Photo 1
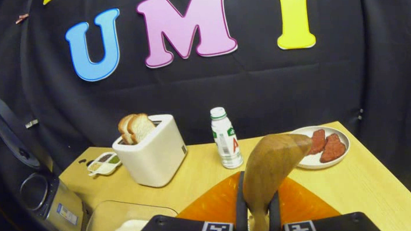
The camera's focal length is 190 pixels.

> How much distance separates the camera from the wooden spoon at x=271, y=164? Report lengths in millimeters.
87mm
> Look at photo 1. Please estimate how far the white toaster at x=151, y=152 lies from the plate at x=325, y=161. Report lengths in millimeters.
462mm
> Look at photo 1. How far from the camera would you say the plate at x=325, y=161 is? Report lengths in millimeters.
406mm
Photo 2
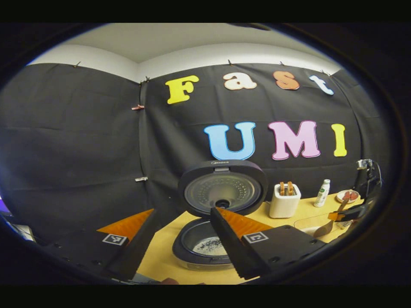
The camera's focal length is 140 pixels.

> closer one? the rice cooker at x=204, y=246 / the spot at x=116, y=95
The rice cooker at x=204, y=246
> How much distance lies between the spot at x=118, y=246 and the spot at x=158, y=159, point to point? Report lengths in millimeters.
1023mm
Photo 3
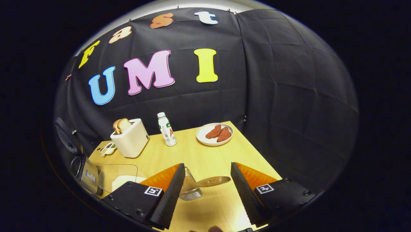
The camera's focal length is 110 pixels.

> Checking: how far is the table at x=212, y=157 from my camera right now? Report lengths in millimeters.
412mm
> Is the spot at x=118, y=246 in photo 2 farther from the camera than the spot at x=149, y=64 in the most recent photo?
No
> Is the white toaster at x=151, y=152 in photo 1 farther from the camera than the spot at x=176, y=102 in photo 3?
No
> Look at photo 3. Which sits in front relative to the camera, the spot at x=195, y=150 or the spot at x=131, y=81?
The spot at x=195, y=150
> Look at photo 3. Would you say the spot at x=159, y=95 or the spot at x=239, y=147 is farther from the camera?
The spot at x=159, y=95
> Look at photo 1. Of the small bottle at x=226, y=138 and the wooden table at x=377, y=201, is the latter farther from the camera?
No
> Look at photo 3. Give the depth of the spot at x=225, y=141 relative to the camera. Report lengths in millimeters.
482mm
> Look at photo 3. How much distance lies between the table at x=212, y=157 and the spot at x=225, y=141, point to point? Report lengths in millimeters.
120mm
